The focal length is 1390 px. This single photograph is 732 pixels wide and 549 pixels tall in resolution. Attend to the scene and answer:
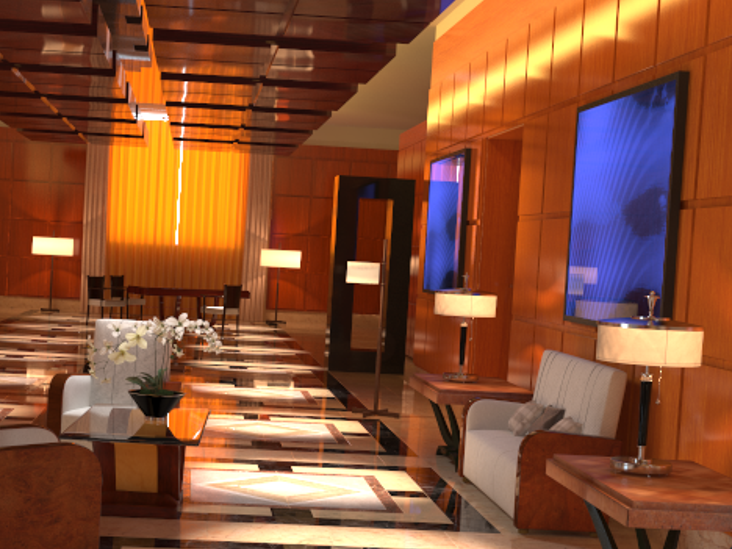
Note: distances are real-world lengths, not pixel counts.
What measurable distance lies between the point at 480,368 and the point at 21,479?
754 centimetres

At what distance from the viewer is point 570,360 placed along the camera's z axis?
870 centimetres

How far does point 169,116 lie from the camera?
63.2 feet

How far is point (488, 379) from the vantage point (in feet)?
35.1

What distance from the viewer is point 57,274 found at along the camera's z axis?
28.6 m

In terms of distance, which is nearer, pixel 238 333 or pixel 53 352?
pixel 53 352

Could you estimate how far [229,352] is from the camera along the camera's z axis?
19777 mm

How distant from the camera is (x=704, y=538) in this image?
711cm

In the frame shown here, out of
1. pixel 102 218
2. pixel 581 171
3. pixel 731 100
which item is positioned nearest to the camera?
pixel 731 100

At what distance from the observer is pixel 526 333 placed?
1086 cm

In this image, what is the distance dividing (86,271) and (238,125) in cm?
881

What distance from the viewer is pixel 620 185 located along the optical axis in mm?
8550

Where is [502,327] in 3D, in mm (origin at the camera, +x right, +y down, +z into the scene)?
(1265, 498, 12999)

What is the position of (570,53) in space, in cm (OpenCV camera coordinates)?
(145, -157, 1009)

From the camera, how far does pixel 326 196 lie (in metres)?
29.2

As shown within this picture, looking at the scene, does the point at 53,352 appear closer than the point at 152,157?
Yes

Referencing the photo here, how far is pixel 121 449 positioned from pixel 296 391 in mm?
7417

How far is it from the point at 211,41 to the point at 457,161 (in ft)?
9.62

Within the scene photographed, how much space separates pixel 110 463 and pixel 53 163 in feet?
71.8

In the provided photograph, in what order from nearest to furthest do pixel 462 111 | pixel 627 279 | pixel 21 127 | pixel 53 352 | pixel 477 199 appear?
pixel 627 279
pixel 477 199
pixel 462 111
pixel 53 352
pixel 21 127

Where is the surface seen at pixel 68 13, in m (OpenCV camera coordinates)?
(-2.36, -2.07, 10.90)

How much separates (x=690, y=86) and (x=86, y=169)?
22169 mm

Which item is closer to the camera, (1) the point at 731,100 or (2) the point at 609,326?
(2) the point at 609,326
